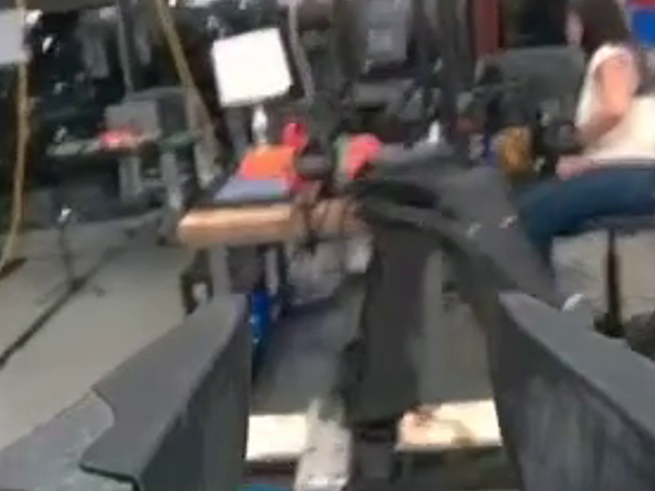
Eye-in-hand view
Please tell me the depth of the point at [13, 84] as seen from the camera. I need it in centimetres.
I'd say 418.8 cm.
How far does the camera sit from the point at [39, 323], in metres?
3.901 m or so.
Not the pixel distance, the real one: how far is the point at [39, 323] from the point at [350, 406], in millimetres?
I get 3456 mm.
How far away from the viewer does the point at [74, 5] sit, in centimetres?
Around 455.1 cm.
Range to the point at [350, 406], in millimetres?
Depth: 797 mm.
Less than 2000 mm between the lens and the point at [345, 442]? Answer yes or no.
Yes
